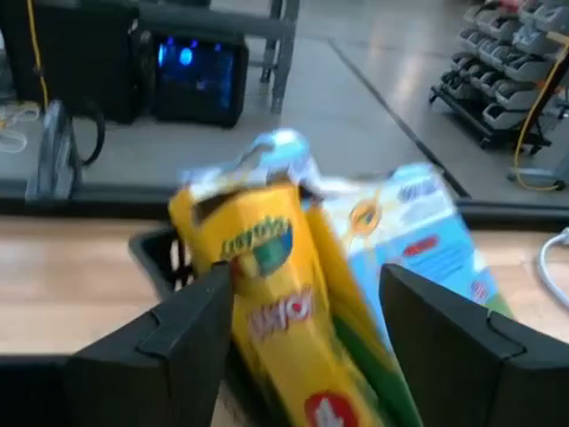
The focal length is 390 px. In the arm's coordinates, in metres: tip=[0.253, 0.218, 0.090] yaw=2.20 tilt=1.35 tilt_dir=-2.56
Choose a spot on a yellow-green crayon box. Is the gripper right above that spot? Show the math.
Yellow-green crayon box: pixel (277, 310)
Where the gripper would land: (310, 283)
Error right in the picture ≈ -0.008 m
Error up in the picture ≈ -0.010 m
Picture right, in the arm's axes = (cos(yaw), sin(yaw)) = (cos(2.20), sin(2.20)) = (-0.589, 0.808)
Picture up, in the arm's axes = (-sin(yaw), cos(yaw)) = (-0.808, -0.589)
Move = error right × picture right + error up × picture up = -0.008 × (-0.589, 0.808) + (-0.010) × (-0.808, -0.589) = (0.013, -0.001) m
Target = tip + move = (0.253, 0.218) + (0.013, -0.001) = (0.266, 0.217) m
Distance to move = √(0.013² + (-0.001)²) = 0.013 m
Lined up (within 0.02 m)? 0.013 < 0.02, so yes
